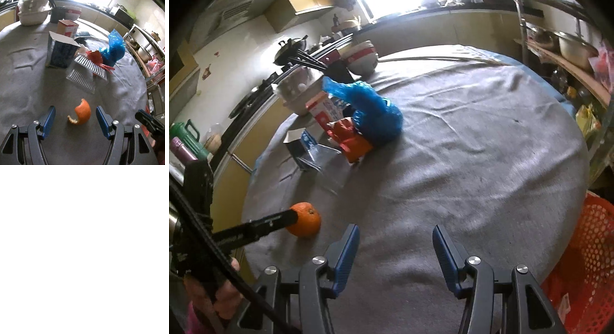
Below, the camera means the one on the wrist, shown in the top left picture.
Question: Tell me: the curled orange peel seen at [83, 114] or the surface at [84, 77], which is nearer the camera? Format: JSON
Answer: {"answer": "curled orange peel seen at [83, 114]"}

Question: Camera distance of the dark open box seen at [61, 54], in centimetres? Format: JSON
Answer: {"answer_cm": 14.6}

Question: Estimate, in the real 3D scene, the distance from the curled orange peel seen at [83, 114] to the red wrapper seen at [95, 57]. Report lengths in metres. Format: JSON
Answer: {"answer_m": 0.139}

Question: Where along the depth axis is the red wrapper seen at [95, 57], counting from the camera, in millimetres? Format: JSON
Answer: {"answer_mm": 188}

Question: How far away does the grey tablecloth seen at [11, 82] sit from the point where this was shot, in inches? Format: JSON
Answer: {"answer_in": 4.6}

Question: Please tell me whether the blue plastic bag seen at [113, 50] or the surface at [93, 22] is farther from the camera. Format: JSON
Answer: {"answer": "surface at [93, 22]"}

